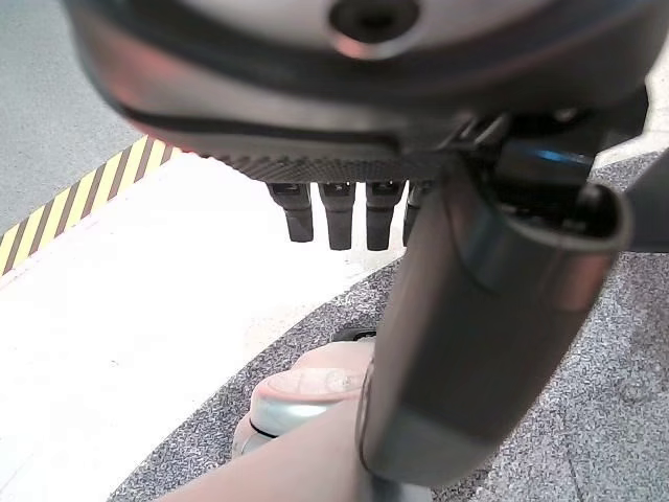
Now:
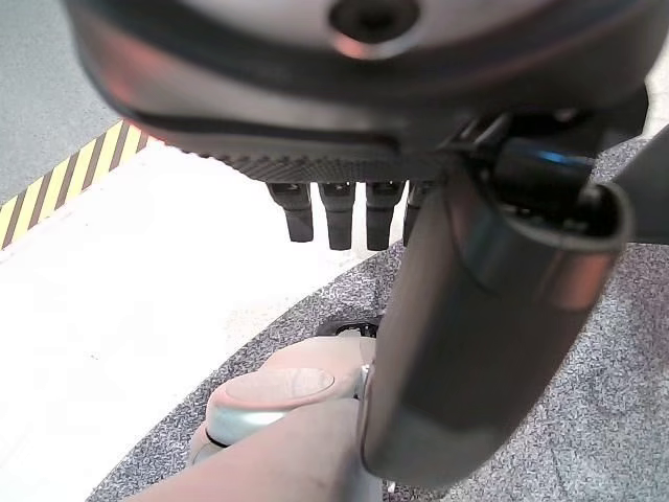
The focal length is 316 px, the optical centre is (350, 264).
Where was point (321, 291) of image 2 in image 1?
[337, 299]
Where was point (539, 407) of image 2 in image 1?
[556, 417]
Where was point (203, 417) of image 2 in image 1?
[220, 422]
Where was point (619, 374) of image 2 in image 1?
[636, 385]
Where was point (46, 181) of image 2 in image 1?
[73, 191]
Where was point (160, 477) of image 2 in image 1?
[177, 483]
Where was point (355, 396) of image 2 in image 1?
hidden
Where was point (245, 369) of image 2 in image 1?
[262, 375]
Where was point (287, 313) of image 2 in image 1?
[304, 320]
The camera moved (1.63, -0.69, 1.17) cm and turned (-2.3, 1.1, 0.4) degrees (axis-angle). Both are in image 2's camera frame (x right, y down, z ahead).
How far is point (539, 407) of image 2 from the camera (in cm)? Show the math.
Same point in image 1: (556, 417)
Lens distortion: small
Corrected for the turn = (556, 417) rotated by (2.3, -1.1, -0.4) degrees = (545, 399)
Disparity in y = 399 − 407 = -8 px, too small to triangulate
Depth by eye ≈ 46.4 cm
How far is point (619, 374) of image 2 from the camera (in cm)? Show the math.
Same point in image 1: (636, 385)
Lens distortion: small
Corrected for the turn = (636, 385) rotated by (2.3, -1.1, -0.4) degrees = (622, 367)
Disparity in y = 367 − 374 = -7 px, too small to triangulate
Depth by eye ≈ 46.3 cm
